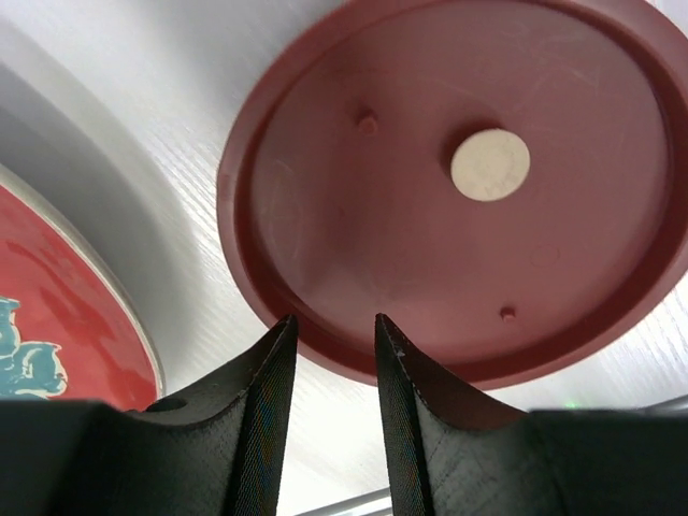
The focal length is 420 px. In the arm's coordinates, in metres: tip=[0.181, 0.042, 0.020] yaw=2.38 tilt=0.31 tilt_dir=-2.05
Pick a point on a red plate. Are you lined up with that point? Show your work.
Red plate: at (72, 338)
Going straight down, the gripper lands at: (335, 304)
Gap right in the image ≈ -0.104 m
Gap up in the image ≈ -0.019 m
Image right, in the arm's axes = (cos(yaw), sin(yaw)) = (cos(2.38), sin(2.38)) = (-0.724, 0.690)
Image up, in the arm's axes = (-sin(yaw), cos(yaw)) = (-0.690, -0.724)
Move = gap right × image right + gap up × image up = -0.104 × (-0.724, 0.690) + (-0.019) × (-0.690, -0.724) = (0.088, -0.058) m
New position = tip + move = (0.181, 0.042) + (0.088, -0.058) = (0.269, -0.016) m
Length of the move = √(0.088² + (-0.058)²) = 0.105 m
Lined up (within 0.02 m)? 0.105 ≥ 0.02, so no
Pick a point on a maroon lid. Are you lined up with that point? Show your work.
Maroon lid: at (512, 273)
Going straight down, the gripper lands at: (335, 304)
Gap right in the image ≈ 0.061 m
Gap up in the image ≈ 0.018 m
Image right, in the arm's axes = (cos(yaw), sin(yaw)) = (cos(2.38), sin(2.38)) = (-0.724, 0.690)
Image up, in the arm's axes = (-sin(yaw), cos(yaw)) = (-0.690, -0.724)
Move = gap right × image right + gap up × image up = 0.061 × (-0.724, 0.690) + 0.018 × (-0.690, -0.724) = (-0.057, 0.029) m
New position = tip + move = (0.181, 0.042) + (-0.057, 0.029) = (0.124, 0.071) m
Length of the move = √((-0.057)² + 0.029²) = 0.064 m
Lined up (within 0.02 m)? 0.064 ≥ 0.02, so no
